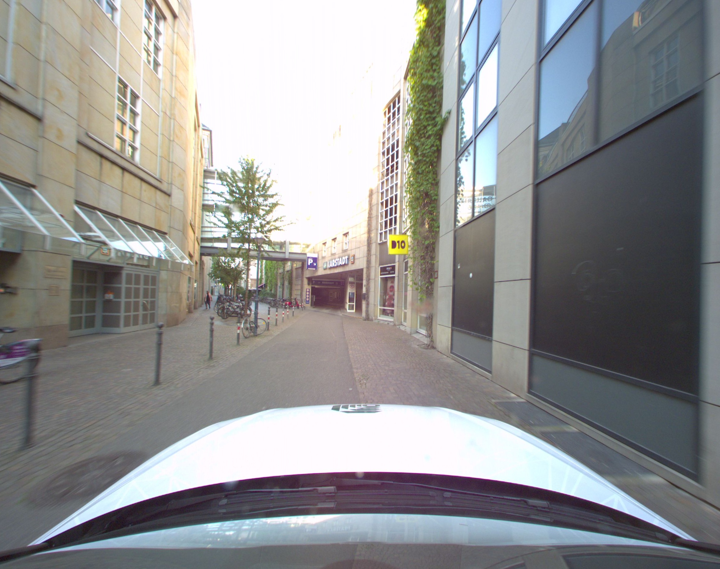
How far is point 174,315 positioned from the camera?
1257 cm

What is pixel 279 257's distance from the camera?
2809 cm

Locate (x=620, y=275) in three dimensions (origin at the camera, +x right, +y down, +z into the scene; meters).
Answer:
(2.53, -0.08, 2.97)

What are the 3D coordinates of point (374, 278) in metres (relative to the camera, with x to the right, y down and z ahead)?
(0.80, -0.36, 17.78)

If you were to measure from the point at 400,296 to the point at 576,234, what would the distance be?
11.4 meters

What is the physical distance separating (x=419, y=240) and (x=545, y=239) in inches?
202

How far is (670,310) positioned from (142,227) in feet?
44.4

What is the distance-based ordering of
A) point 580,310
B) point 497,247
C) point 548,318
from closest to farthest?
point 580,310, point 548,318, point 497,247

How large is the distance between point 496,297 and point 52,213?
33.5 ft

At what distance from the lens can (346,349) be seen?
827 cm

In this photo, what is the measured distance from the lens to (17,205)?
5.96 metres

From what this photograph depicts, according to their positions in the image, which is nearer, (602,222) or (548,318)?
(602,222)

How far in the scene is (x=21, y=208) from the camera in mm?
5912

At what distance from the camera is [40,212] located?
6862mm

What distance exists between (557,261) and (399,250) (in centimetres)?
860

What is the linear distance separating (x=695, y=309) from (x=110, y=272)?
13593 mm

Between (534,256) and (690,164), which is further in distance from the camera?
(534,256)

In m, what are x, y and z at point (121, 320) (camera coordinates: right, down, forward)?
(-8.26, 1.23, 9.97)

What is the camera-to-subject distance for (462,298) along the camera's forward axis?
6.73m

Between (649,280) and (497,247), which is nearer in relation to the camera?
(649,280)

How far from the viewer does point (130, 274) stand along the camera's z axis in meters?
10.5

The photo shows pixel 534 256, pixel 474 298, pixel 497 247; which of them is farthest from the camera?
pixel 474 298

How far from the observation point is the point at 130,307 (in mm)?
10345
